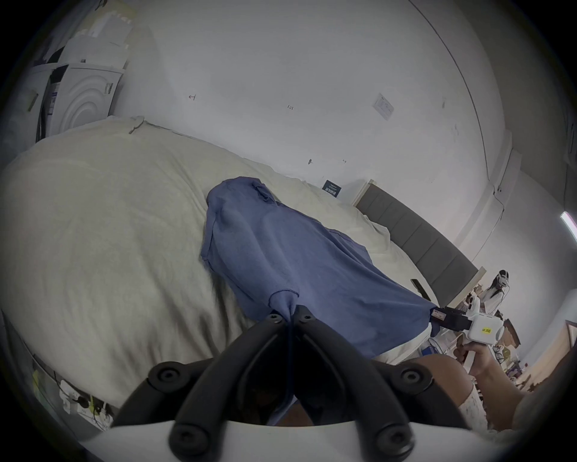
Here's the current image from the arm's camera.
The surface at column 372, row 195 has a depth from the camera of 1.341 metres.
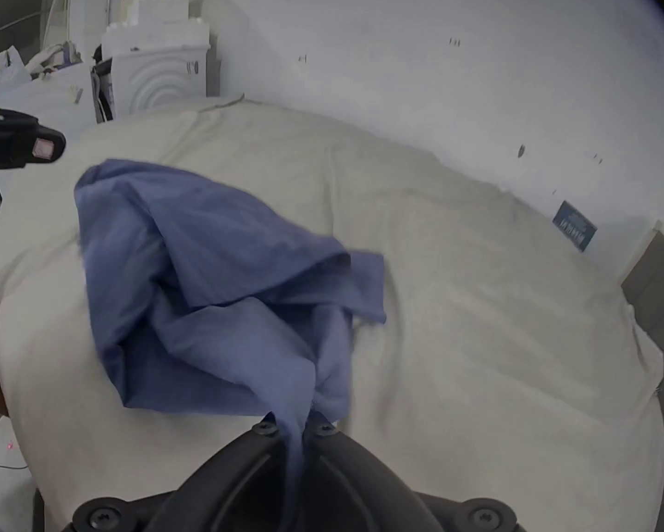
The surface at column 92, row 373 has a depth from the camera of 0.144 metres.
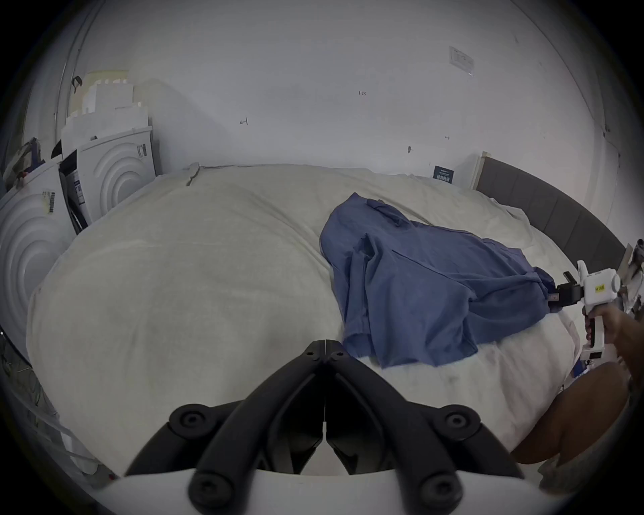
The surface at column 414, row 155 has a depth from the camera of 1.000 metres.
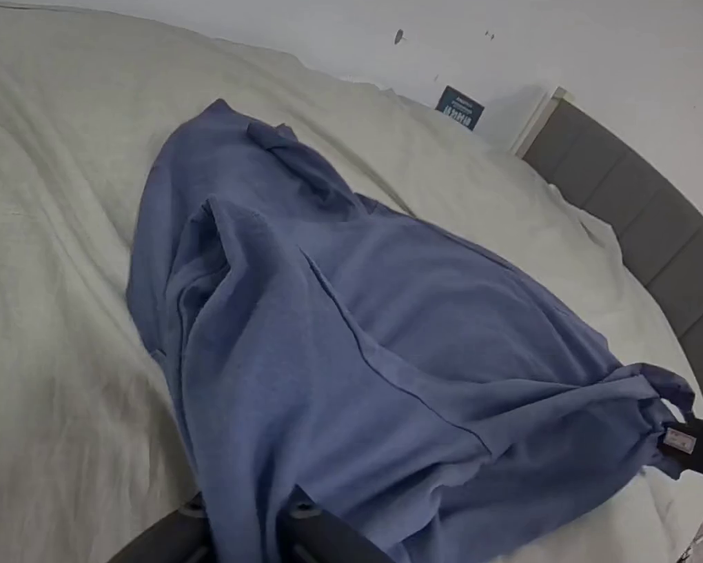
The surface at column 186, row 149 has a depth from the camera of 0.264 metres.
